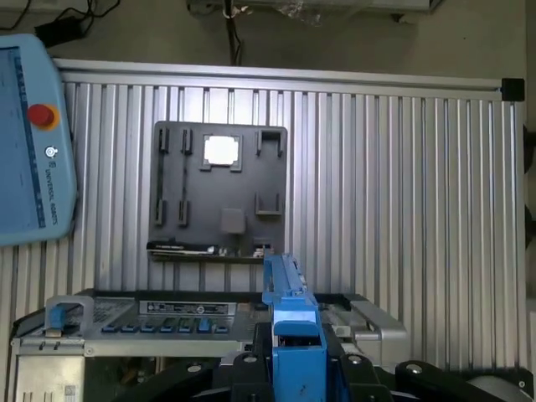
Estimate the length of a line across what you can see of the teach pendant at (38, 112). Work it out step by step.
True size ≈ 29.0 cm
Opposite edges: (38, 38), (38, 240)
Size in the image = 240 - 38 = 202 px
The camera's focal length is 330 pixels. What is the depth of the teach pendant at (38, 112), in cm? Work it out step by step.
Depth = focal length × true size / size in the image = 330 × 29.0 / 202 = 47.4 cm
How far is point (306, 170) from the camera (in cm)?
52.8
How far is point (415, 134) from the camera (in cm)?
54.4
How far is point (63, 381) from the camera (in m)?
0.33
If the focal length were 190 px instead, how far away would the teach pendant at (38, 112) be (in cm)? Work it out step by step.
Depth = focal length × true size / size in the image = 190 × 29.0 / 202 = 27.3 cm
